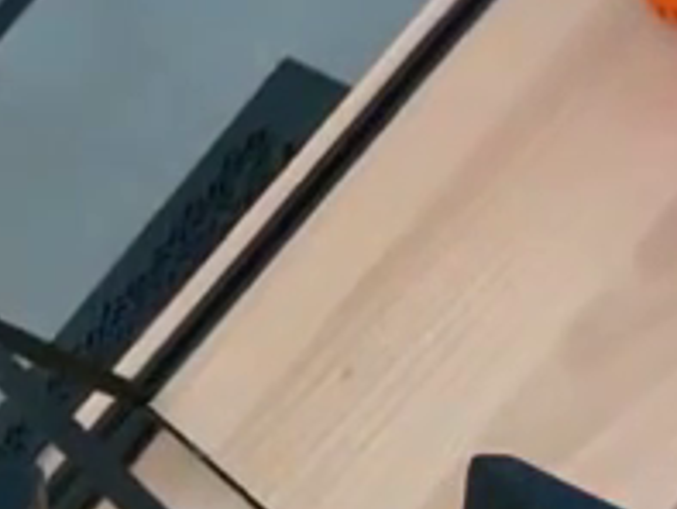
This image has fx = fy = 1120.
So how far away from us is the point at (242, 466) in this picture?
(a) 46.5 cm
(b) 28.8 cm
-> (a)
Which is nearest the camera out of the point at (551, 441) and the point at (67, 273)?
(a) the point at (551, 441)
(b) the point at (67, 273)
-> (a)
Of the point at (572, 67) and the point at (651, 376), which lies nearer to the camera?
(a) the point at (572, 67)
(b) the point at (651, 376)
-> (b)
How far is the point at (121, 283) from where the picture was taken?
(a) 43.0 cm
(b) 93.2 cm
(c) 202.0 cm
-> (b)
